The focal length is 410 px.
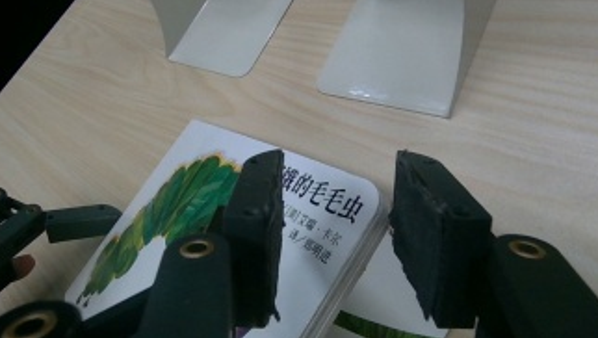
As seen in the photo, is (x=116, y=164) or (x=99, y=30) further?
(x=99, y=30)

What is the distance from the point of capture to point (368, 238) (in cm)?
12.9

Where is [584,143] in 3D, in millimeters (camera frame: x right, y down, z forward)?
(125, -11, 173)

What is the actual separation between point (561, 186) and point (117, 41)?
14.10 inches

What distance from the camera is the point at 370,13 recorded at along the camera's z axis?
25.3 centimetres

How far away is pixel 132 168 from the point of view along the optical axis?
0.285 meters

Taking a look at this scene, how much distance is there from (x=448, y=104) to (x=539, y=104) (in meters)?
0.041

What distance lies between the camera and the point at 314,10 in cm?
27.5

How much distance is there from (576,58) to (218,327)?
21.2 cm

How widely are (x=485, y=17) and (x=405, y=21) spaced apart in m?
0.047

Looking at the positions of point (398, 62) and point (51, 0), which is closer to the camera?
point (398, 62)

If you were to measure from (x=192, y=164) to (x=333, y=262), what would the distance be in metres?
0.131

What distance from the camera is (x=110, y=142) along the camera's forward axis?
12.10 inches

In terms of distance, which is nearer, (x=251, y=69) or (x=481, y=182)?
(x=481, y=182)

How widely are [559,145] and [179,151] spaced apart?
202 mm

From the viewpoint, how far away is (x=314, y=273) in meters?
0.127

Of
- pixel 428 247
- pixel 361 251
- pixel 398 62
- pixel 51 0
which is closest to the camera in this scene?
pixel 428 247

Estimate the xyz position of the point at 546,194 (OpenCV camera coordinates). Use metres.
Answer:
(0.106, 0.011, 0.171)

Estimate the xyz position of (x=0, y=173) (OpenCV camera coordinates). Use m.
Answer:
(-0.262, 0.004, 0.355)

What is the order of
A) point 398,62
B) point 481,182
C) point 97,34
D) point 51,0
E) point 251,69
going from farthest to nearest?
point 51,0
point 97,34
point 251,69
point 398,62
point 481,182

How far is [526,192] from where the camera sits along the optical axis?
0.575 feet

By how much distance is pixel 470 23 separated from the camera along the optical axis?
0.608 feet

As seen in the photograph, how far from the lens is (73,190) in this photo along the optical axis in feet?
0.993
